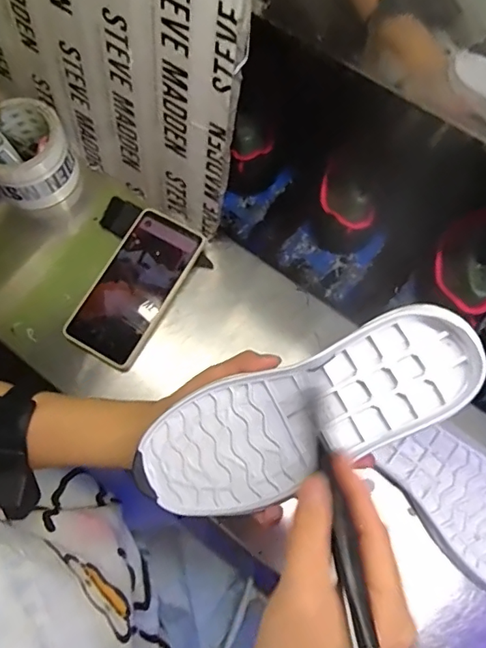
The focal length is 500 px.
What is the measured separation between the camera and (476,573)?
46.1 centimetres

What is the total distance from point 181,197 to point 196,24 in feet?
0.657

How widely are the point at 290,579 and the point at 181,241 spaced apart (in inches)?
14.55

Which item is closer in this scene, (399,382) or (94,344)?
(399,382)

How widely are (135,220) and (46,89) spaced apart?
0.170 meters

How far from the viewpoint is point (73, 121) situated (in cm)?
54.0

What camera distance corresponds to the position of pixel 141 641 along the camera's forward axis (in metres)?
0.451

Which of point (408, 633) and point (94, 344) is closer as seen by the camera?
point (408, 633)

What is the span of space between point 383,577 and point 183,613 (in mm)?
332

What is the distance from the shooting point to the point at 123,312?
520mm

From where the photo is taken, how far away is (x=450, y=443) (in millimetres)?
493

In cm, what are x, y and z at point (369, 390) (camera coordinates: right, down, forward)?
(8.5, 4.5, 34.7)

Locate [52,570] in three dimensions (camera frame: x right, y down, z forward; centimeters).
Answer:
(-12.6, 16.2, 33.4)

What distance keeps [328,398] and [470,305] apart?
241 mm

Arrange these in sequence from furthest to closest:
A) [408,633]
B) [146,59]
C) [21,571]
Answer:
1. [146,59]
2. [21,571]
3. [408,633]

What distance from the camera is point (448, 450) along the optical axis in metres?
0.491

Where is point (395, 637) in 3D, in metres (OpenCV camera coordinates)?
(0.071, 0.146, 0.244)

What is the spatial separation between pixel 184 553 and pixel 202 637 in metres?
0.084

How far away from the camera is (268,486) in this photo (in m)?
0.356

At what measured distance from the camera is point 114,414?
40.1 cm

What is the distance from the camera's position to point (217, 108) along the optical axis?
1.287 feet

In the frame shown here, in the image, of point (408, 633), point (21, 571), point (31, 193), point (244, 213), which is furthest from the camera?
point (244, 213)

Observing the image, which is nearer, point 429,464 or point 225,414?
point 225,414
